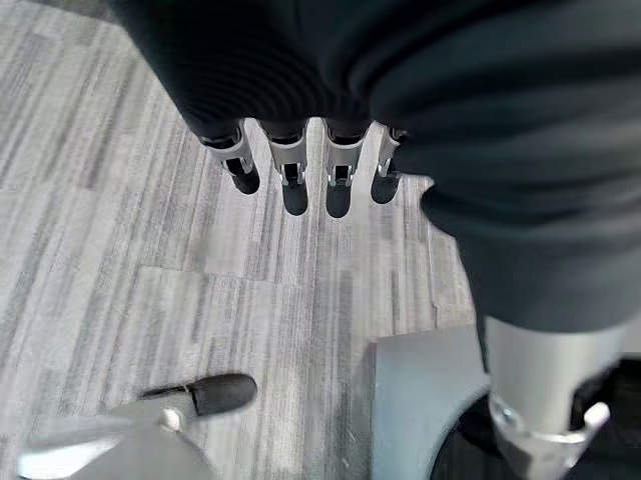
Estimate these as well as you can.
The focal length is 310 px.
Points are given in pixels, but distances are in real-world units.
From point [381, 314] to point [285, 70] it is 0.645 m.
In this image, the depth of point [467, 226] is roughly 0.065 m.
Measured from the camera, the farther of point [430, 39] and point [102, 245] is point [102, 245].
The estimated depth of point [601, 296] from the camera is 0.059 m.
